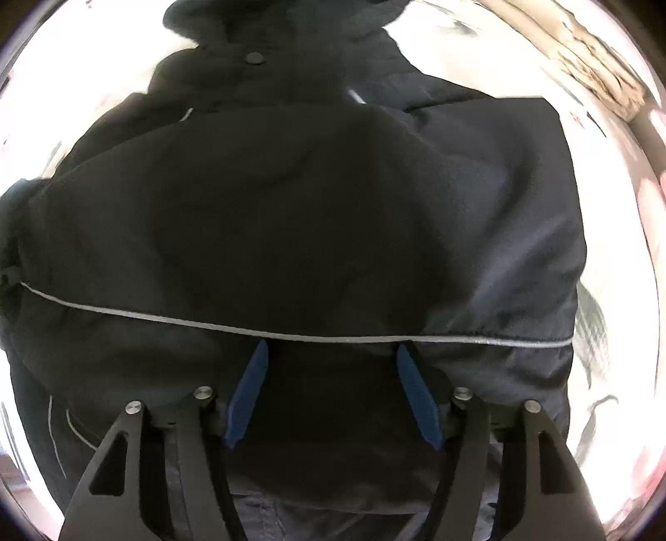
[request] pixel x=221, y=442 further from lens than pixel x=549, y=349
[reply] no
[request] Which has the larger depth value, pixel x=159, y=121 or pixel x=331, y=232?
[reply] pixel x=159, y=121
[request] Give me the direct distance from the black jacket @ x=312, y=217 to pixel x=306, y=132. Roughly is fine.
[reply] about 5 centimeters
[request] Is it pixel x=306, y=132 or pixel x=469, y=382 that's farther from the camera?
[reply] pixel x=306, y=132
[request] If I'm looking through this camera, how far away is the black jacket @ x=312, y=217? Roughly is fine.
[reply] about 12 centimeters
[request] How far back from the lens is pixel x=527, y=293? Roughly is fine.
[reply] about 11 centimeters
